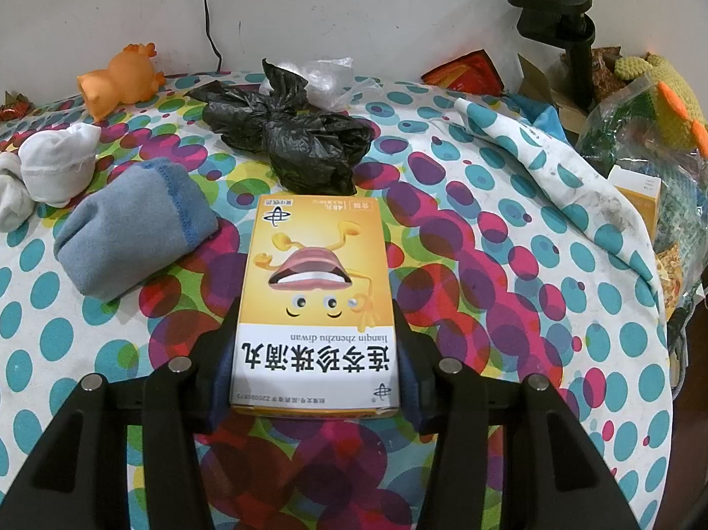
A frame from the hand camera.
### width of the yellow medicine box? Tell me briefly.
5.0 centimeters, roughly.

### Which object has the greater depth, the black plastic bag or the yellow medicine box? Tell me briefly.
I'd go with the black plastic bag.

### Which one's nearer, the orange rubber toy or the blue sock roll? Tell me briefly.
Closer: the blue sock roll

